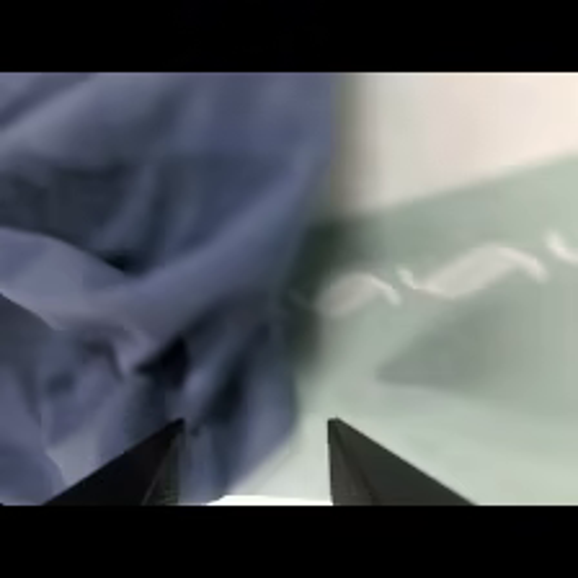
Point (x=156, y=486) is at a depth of 15.5 cm.
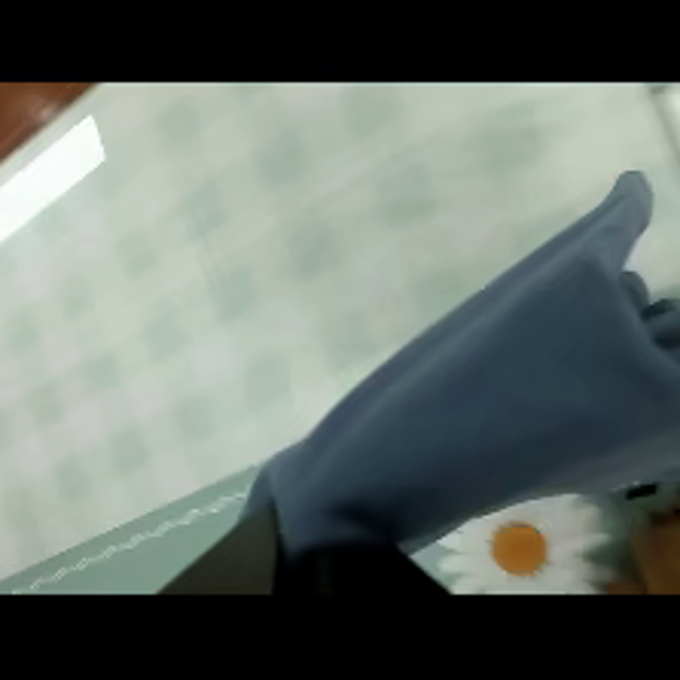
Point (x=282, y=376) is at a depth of 58.4 cm.
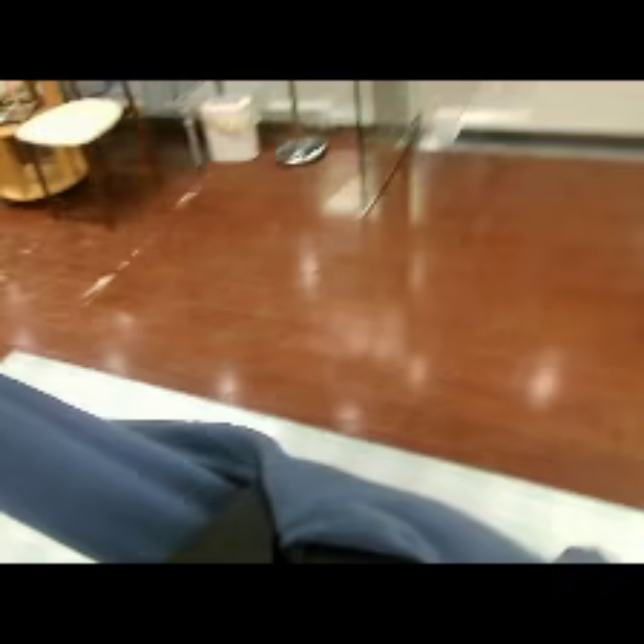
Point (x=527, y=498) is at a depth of 76.8 cm.
